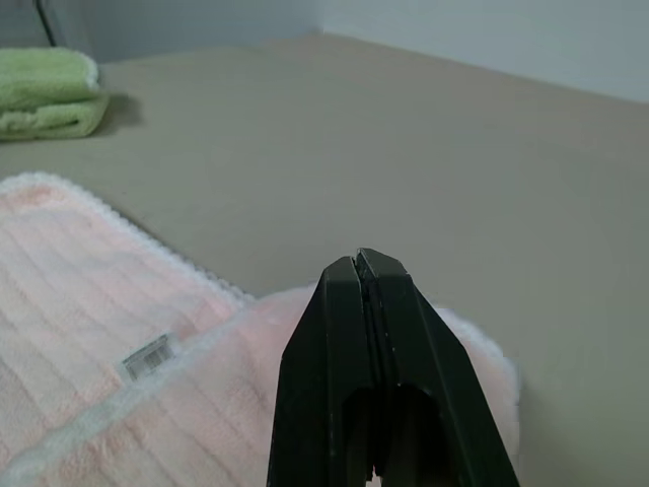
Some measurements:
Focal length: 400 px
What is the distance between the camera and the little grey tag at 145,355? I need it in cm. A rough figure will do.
approximately 17 centimetres
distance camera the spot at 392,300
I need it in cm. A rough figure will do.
approximately 7 centimetres
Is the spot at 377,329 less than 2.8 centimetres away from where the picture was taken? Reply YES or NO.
NO
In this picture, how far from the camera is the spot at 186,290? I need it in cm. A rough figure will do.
approximately 21 centimetres
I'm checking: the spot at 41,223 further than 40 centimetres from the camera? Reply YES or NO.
NO
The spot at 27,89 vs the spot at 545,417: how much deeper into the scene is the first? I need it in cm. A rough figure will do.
approximately 20 centimetres
